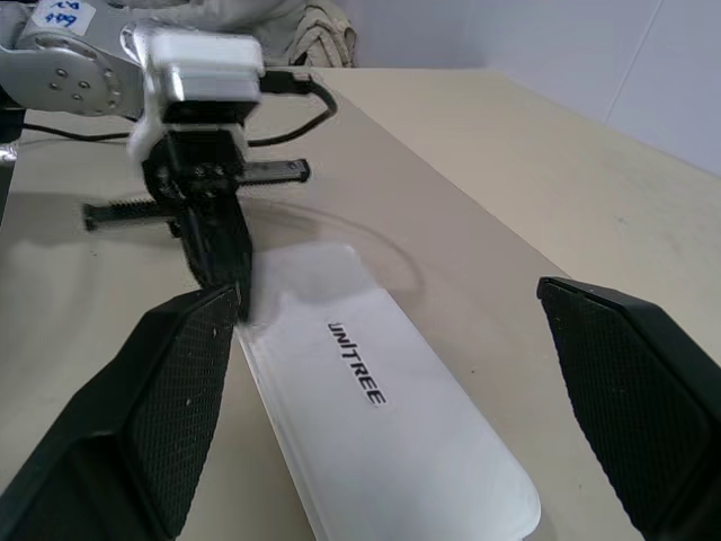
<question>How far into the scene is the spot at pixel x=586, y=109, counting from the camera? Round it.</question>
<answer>around 69 cm</answer>
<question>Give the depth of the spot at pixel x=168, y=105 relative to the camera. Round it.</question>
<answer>around 20 cm</answer>
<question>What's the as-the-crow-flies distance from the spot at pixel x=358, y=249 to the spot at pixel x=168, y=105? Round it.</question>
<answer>around 18 cm</answer>
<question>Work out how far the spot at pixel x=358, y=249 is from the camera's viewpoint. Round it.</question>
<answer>around 35 cm</answer>
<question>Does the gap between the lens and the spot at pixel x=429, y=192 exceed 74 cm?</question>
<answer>nope</answer>
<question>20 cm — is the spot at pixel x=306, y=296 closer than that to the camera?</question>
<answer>nope</answer>
